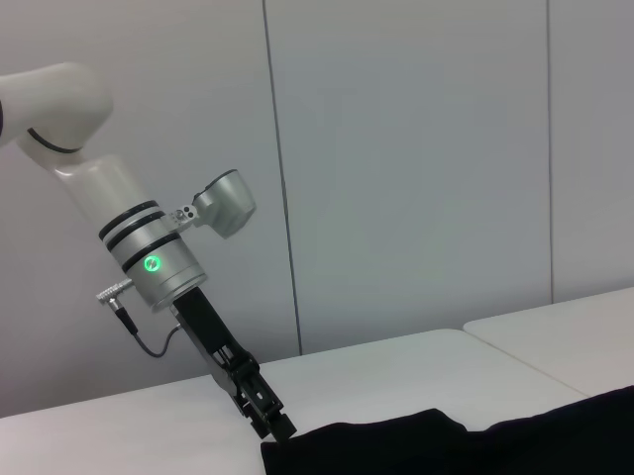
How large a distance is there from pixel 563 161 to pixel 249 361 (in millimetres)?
605

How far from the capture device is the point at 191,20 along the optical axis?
0.734 meters

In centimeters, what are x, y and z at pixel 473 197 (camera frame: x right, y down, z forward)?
(21.4, -6.1, 85.8)

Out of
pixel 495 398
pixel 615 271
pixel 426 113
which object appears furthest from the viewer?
pixel 615 271

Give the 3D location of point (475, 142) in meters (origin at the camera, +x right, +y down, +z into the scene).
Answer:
(0.214, -0.136, 0.842)

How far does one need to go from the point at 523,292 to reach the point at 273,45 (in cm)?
50.9

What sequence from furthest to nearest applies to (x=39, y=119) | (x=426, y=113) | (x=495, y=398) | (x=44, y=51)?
(x=426, y=113)
(x=44, y=51)
(x=495, y=398)
(x=39, y=119)

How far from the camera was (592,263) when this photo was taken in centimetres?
92.1

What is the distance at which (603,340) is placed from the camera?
72.7 centimetres

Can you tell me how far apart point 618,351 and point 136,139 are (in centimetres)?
62.5

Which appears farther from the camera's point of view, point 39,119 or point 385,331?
point 385,331

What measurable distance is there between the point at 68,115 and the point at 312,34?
0.398 metres

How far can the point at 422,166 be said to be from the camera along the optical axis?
833mm

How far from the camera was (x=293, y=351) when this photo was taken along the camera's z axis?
84.2cm

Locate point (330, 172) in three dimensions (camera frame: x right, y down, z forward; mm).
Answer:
(10, -91, 808)

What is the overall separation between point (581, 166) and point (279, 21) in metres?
0.480

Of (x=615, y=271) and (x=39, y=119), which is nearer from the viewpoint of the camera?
(x=39, y=119)

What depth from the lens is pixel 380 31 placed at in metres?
0.783

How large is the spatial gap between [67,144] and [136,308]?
36.2 cm

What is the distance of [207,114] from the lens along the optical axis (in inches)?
29.94

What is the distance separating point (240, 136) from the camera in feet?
2.539

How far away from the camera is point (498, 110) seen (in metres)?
0.838

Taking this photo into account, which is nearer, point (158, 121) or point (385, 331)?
point (158, 121)
